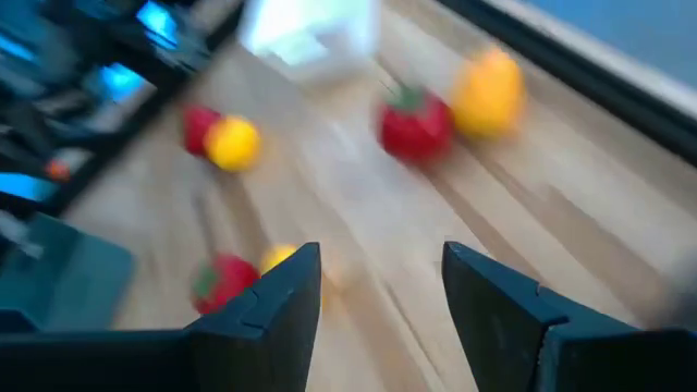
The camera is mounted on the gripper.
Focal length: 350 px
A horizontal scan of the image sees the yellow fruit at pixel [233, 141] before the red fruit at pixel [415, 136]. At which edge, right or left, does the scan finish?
Right

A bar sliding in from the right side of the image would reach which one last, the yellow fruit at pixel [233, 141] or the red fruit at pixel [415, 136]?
The yellow fruit

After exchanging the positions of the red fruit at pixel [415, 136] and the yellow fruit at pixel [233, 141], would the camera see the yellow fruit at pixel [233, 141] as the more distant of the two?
No

